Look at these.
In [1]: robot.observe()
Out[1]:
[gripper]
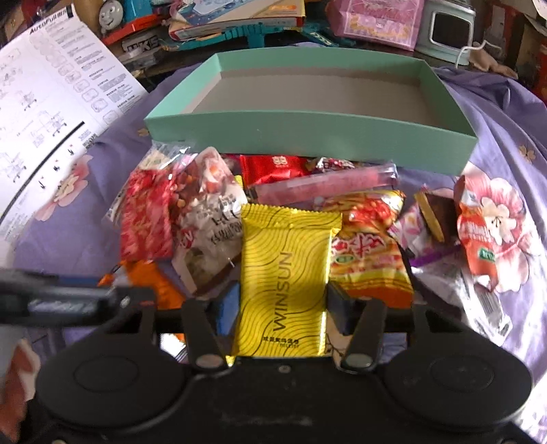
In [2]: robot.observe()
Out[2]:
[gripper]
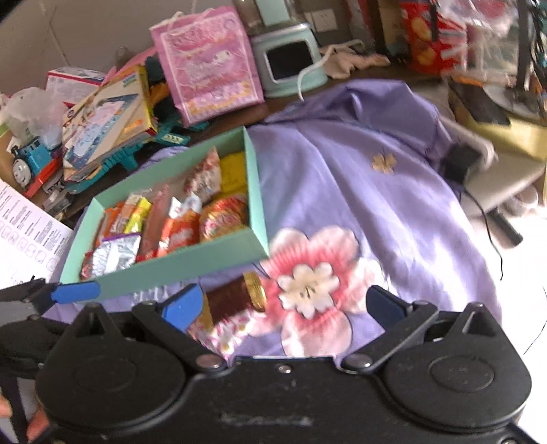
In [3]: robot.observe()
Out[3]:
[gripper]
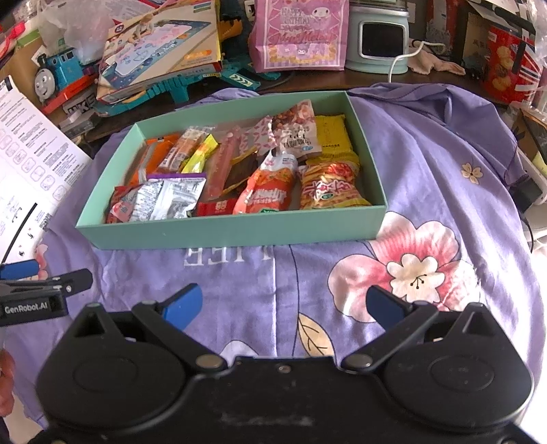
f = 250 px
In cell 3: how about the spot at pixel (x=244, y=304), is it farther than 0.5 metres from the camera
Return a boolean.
False
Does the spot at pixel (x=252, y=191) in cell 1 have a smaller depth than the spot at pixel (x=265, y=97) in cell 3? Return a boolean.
True
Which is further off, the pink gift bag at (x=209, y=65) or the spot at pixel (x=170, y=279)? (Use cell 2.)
The pink gift bag at (x=209, y=65)
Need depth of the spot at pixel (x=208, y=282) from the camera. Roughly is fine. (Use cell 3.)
0.26 metres
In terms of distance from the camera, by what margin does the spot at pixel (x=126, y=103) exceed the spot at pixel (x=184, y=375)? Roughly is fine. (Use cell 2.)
0.46 metres
